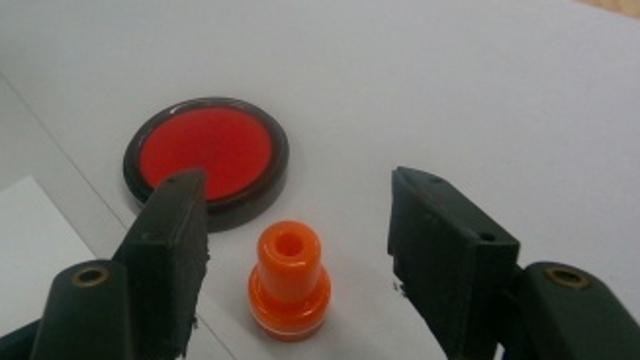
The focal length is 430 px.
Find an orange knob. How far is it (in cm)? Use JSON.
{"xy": [288, 282], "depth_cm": 11.8}
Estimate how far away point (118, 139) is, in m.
0.204
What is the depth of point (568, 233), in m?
0.155
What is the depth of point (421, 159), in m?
0.184
